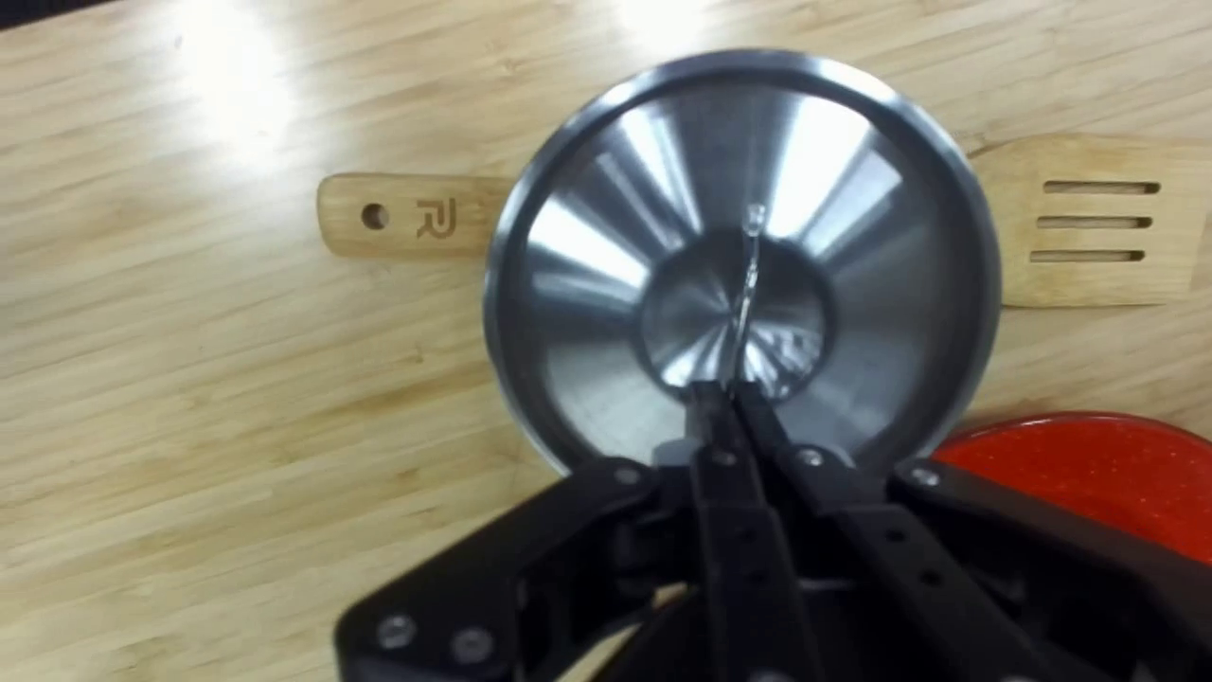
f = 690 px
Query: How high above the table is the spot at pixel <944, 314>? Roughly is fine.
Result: around 0.06 m
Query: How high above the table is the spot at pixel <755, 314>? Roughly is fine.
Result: around 0.05 m
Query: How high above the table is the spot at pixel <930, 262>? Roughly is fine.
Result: around 0.06 m
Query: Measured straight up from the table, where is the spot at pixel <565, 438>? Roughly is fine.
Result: around 0.05 m
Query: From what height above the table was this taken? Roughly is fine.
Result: around 0.23 m
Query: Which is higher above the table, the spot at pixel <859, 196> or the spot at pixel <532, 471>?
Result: the spot at pixel <859, 196>
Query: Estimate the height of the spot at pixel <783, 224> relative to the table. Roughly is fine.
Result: around 0.05 m
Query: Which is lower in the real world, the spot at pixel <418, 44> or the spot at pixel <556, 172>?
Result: the spot at pixel <418, 44>
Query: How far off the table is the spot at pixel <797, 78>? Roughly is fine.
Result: around 0.06 m
